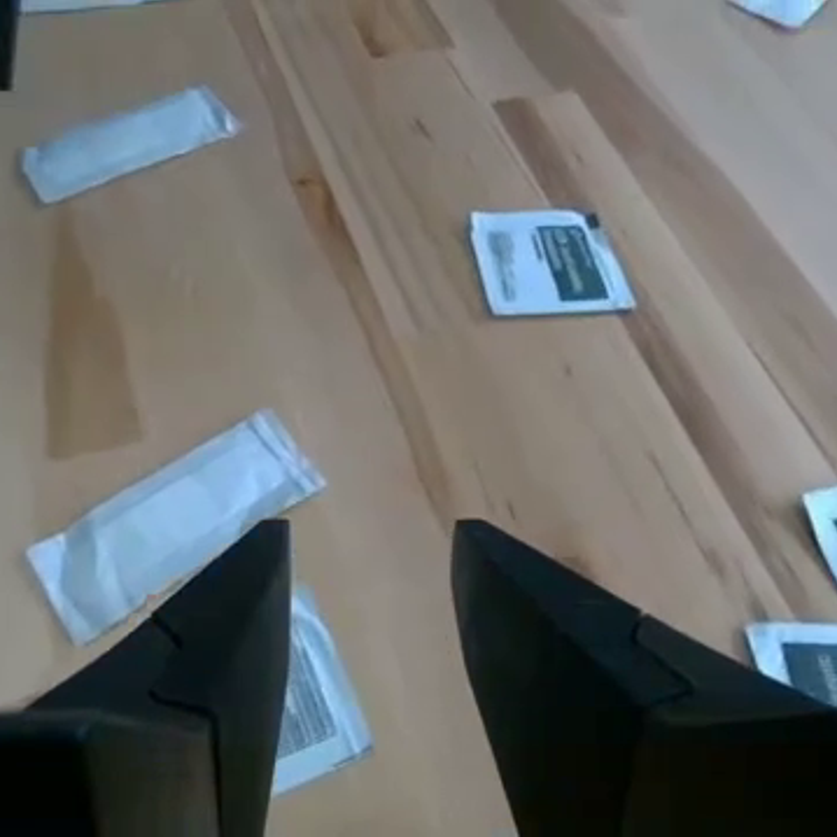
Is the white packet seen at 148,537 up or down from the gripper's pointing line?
down
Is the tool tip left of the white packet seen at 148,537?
No.
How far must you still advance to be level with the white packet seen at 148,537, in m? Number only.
0.105
